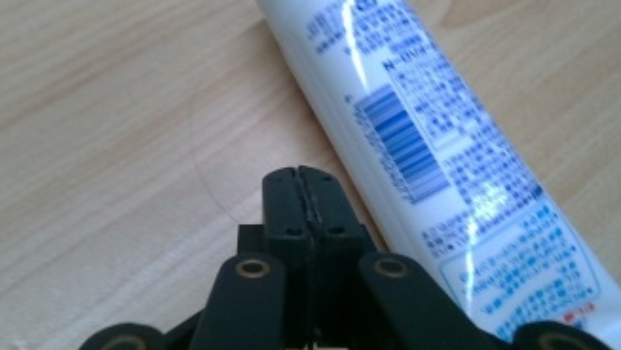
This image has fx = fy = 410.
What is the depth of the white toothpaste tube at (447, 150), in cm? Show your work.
True size ~ 4.3 cm
Endpoints: (370, 210), (491, 117)
Size in the image = sqrt((491 - 370)**2 + (210 - 117)**2) = 153 px
Distance from the camera = focal length * true size / size in the image = 410 * 4.3 / 153 = 11.5 cm
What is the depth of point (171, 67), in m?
0.148
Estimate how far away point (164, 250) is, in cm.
12.5
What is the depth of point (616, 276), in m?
0.131
